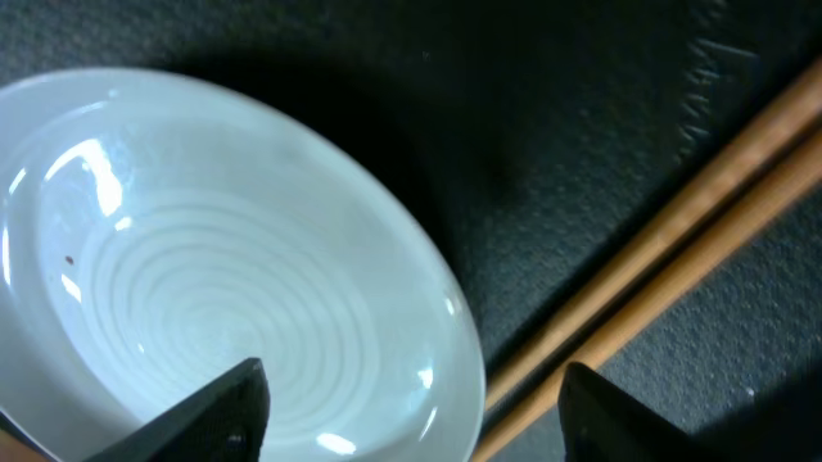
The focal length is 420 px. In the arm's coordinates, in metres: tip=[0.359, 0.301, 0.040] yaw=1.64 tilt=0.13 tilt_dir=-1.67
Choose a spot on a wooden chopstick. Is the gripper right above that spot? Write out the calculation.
Wooden chopstick: at (791, 113)
Spot straight below the gripper: (423, 295)
Error right in the picture ≈ 0.086 m
Error up in the picture ≈ 0.057 m
Picture right, in the arm's axes = (cos(yaw), sin(yaw)) = (cos(1.64), sin(1.64)) = (-0.069, 0.998)
Picture up, in the arm's axes = (-sin(yaw), cos(yaw)) = (-0.998, -0.069)
Move = error right × picture right + error up × picture up = 0.086 × (-0.069, 0.998) + 0.057 × (-0.998, -0.069) = (-0.063, 0.082) m
Target = tip + move = (0.359, 0.301) + (-0.063, 0.082) = (0.296, 0.383) m
Distance to move = √((-0.063)² + 0.082²) = 0.103 m
Lined up (within 0.02 m)? 0.103 ≥ 0.02, so no
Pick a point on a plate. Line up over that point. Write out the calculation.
Plate: at (212, 248)
Spot straight below the gripper: (423, 295)
Error right in the picture ≈ -0.073 m
Error up in the picture ≈ 0.008 m
Picture right, in the arm's axes = (cos(yaw), sin(yaw)) = (cos(1.64), sin(1.64)) = (-0.069, 0.998)
Picture up, in the arm's axes = (-sin(yaw), cos(yaw)) = (-0.998, -0.069)
Move = error right × picture right + error up × picture up = -0.073 × (-0.069, 0.998) + 0.008 × (-0.998, -0.069) = (-0.003, -0.073) m
Target = tip + move = (0.359, 0.301) + (-0.003, -0.073) = (0.356, 0.228) m
Distance to move = √((-0.003)² + (-0.073)²) = 0.073 m
Lined up to begin with (within 0.02 m)? 0.073 ≥ 0.02, so no
